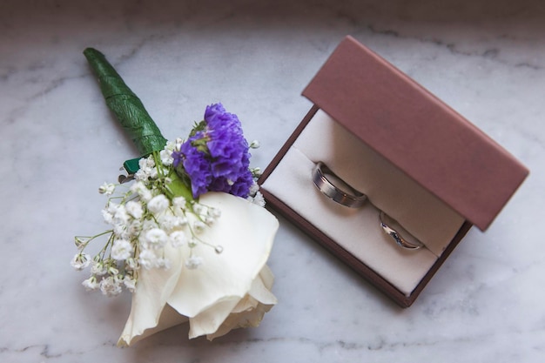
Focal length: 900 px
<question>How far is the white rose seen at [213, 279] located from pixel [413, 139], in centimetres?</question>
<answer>distance from the white rose seen at [213, 279] to pixel [413, 139] is roughly 7.7 centimetres</answer>
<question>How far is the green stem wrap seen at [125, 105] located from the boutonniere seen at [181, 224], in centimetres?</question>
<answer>distance from the green stem wrap seen at [125, 105] to the boutonniere seen at [181, 224] is roughly 6.2 centimetres</answer>
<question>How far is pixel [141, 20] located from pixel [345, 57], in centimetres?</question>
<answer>distance from pixel [141, 20] to pixel [345, 57] is roughly 10.2 centimetres</answer>
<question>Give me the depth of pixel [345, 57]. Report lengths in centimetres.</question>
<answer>Measured from the camera, pixel [345, 57] is 27.6 centimetres away.</answer>
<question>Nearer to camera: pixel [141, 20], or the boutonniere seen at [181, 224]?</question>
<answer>Comparing pixel [141, 20] and the boutonniere seen at [181, 224], the smaller distance from the camera belongs to the boutonniere seen at [181, 224].</answer>
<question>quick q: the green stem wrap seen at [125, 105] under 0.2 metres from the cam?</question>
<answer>no</answer>
